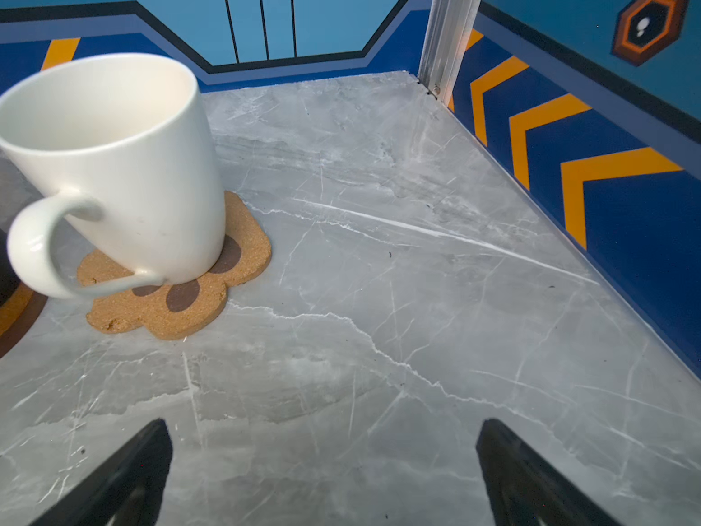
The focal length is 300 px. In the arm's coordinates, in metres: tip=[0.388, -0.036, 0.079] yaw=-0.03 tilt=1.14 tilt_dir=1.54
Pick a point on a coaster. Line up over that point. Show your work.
Coaster: pixel (174, 310)
Where the gripper would land: (329, 469)
Error right in the picture: about -0.097 m
Error up in the picture: about 0.075 m
Picture right, in the arm's axes = (cos(yaw), sin(yaw)) = (cos(-0.03), sin(-0.03)) = (1.000, -0.030)
Picture up, in the arm's axes = (-sin(yaw), cos(yaw)) = (0.030, 1.000)
Move = error right * picture right + error up * picture up = -0.097 * (1.000, -0.030) + 0.075 * (0.030, 1.000) = (-0.095, 0.078) m
Target = tip + move = (0.388, -0.036) + (-0.095, 0.078) = (0.293, 0.042) m
Distance to move = sqrt((-0.095)^2 + 0.078^2) = 0.123 m
Lined up to begin with (within 0.02 m)? 0.123 >= 0.02, so no
